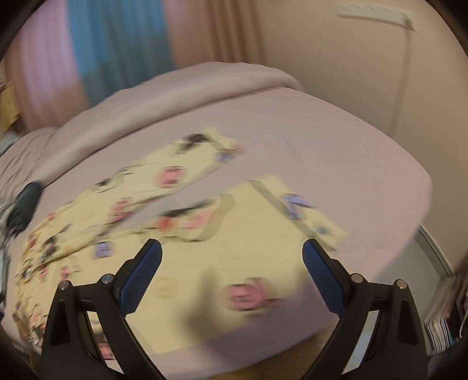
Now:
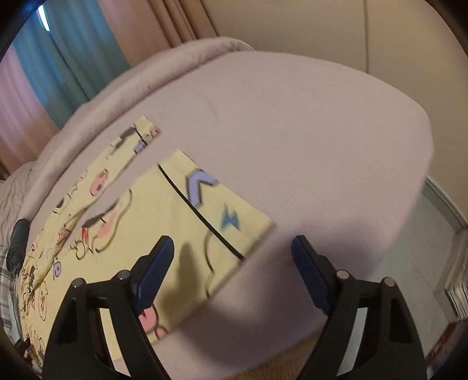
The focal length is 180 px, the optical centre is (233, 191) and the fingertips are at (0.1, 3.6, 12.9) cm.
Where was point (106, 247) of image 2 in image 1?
[204, 239]
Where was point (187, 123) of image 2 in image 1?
[269, 152]
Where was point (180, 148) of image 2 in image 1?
[274, 174]
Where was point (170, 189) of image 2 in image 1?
[267, 203]
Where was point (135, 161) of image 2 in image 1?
[221, 170]
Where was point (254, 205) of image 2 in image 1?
[340, 224]
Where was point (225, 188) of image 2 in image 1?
[319, 212]
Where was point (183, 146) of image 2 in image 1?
[272, 172]
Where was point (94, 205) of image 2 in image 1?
[170, 197]
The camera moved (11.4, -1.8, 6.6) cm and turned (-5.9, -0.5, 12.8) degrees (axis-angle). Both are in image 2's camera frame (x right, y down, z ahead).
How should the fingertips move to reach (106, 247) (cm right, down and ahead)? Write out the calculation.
Same point in image 1: (204, 239)
Lens distortion: too large to triangulate
Depth ≈ 15.0 cm
Right of the camera ≈ -13.4 cm
Down from the camera ≈ 6.0 cm
From the fingertips = (right, down, depth) - fingertips = (-13.4, 6.0, 15.0) - (0.1, 3.6, 12.9) = (-13.5, 2.4, 2.1) cm
Would the fingertips close on that exact spot? no
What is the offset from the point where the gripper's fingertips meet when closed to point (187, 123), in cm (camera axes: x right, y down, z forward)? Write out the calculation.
Same point in image 1: (269, 152)
Lens distortion: small
Corrected for the turn = (269, 152) rotated by (5.9, 0.5, -12.8) degrees = (260, 125)
Shift in x = 260 - 187 = 73 px
Pixels from centre = 260 - 233 = 27 px
Depth = (focal length × move right - pixels from centre × move ahead) / shift = (180 × 11.4 - 27 × 6.6) / 73 = (2052 - 178.2) / 73 = 1873.8 / 73 = 25.7 cm
Right of the camera ≈ -7.0 cm
Down from the camera ≈ -10.3 cm
From the fingertips = (right, down, depth) - fingertips = (-7.0, -10.3, 25.7) - (0.1, 3.6, 12.9) = (-7.1, -13.9, 12.8) cm
Would the fingertips close on that exact spot? no
